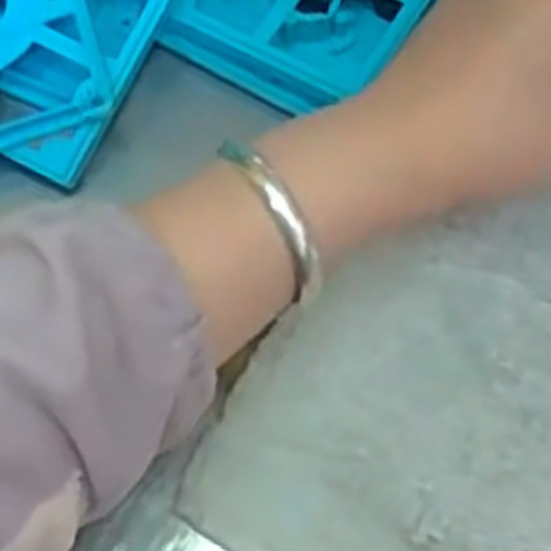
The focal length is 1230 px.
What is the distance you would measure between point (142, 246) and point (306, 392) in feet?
0.35

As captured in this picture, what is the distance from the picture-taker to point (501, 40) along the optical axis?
0.38 metres

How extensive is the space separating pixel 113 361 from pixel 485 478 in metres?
0.14

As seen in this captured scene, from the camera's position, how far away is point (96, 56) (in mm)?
472

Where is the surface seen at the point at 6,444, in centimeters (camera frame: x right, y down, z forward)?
(-7.0, 4.4, 32.1)

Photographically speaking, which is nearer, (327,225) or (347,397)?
(327,225)

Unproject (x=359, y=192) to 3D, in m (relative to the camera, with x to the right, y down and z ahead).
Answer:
(0.026, -0.025, 0.375)

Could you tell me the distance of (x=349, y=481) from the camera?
0.42 m

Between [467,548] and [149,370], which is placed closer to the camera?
[149,370]

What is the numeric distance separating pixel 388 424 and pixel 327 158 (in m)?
0.10

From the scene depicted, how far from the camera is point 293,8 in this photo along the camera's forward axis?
495mm

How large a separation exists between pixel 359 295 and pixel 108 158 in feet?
0.44

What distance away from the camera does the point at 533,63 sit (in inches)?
15.29

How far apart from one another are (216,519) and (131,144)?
0.550 ft

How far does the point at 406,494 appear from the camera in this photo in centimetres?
41.4

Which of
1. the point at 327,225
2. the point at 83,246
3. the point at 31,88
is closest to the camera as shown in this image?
the point at 83,246

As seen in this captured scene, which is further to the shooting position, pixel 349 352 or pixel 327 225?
pixel 349 352

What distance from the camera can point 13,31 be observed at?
480mm

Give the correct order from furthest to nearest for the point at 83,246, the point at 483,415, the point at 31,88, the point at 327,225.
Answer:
the point at 31,88
the point at 483,415
the point at 327,225
the point at 83,246

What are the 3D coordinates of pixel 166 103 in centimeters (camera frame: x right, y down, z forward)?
(-4.6, -7.2, 51.1)

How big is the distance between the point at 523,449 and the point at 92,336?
16.3cm

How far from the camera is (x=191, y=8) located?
496mm

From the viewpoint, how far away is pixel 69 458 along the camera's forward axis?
0.34 m
